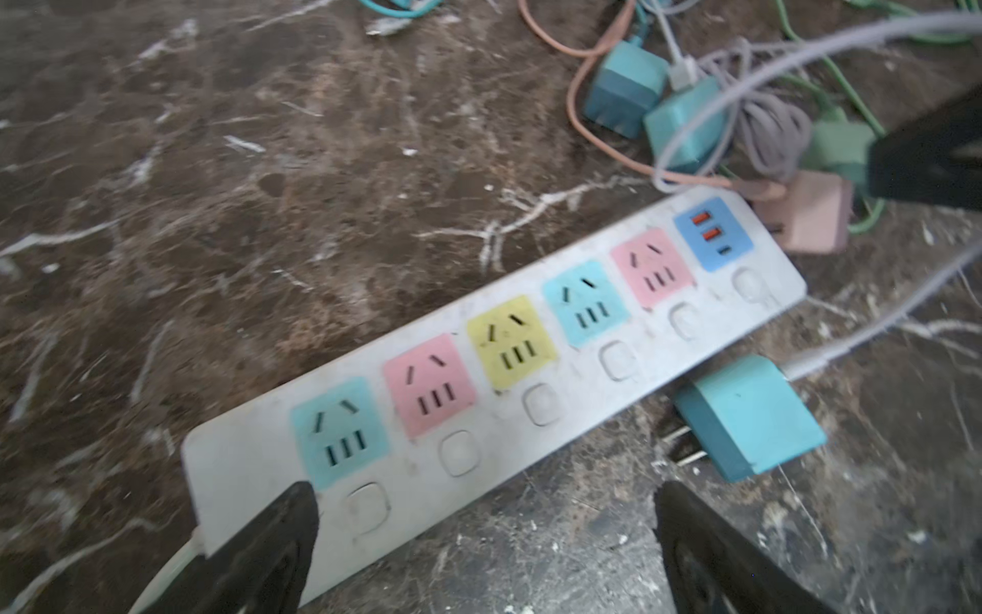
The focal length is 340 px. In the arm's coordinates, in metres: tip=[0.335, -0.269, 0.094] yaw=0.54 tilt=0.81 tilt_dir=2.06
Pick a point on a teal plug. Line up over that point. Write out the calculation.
Teal plug: at (750, 417)
Going straight down, the gripper lands at: (476, 483)
Gap right in the picture ~ 0.125 m
Gap up in the picture ~ 0.024 m
Picture right, in the arm's axes = (cos(yaw), sin(yaw)) = (cos(0.54), sin(0.54)) = (0.858, 0.514)
Picture up, in the arm's axes = (-sin(yaw), cos(yaw)) = (-0.514, 0.858)
Move = gap right * picture right + gap up * picture up = 0.125 * (0.858, 0.514) + 0.024 * (-0.514, 0.858) = (0.095, 0.085) m
Goal = tip + move = (0.335, -0.269) + (0.095, 0.085) = (0.430, -0.184) m
Length of the move = sqrt(0.095**2 + 0.085**2) = 0.127 m
Lined up already (within 0.02 m)? 0.127 >= 0.02, so no
